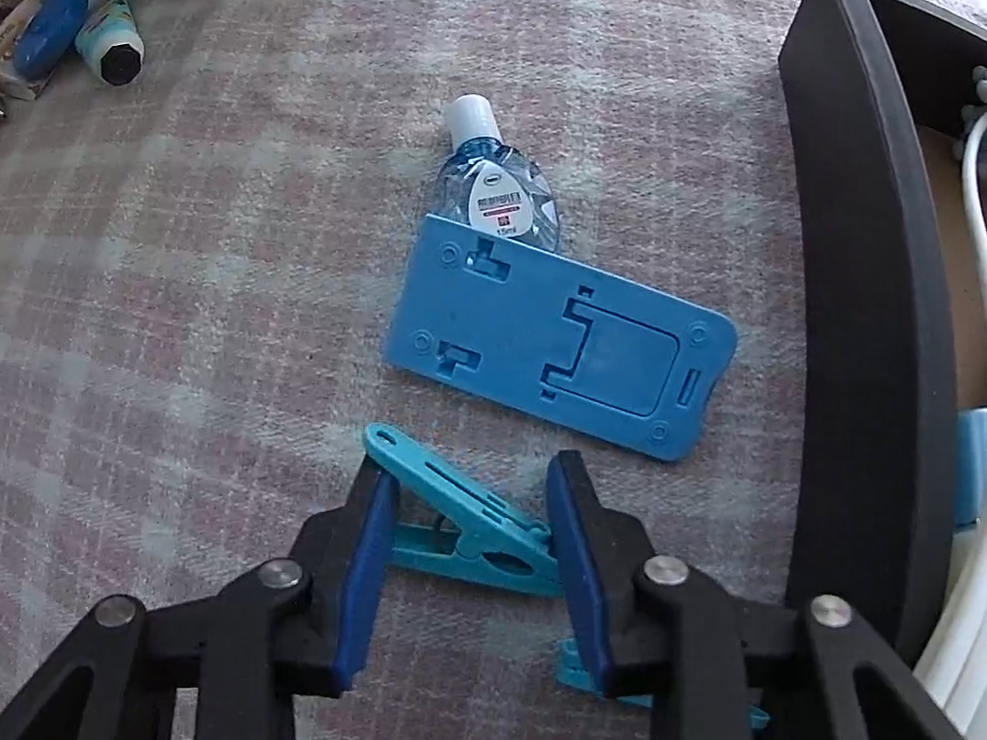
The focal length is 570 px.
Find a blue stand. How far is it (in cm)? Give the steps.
Location: (562, 342)
Edge pixels: (402, 285), (711, 394)
Size in pixels = sqrt((711 - 402)^2 + (394 - 285)^2) = 328 px
True size ≈ 7.5 cm
Depth = focal length * true size / size in pixels = 570 * 7.5 / 328 = 13.0 cm
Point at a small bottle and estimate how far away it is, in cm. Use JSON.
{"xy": [498, 186], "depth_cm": 13.4}
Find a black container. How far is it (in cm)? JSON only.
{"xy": [874, 296], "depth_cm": 10.0}
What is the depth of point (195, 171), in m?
0.166
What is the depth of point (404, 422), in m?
0.135
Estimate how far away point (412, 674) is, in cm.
11.5
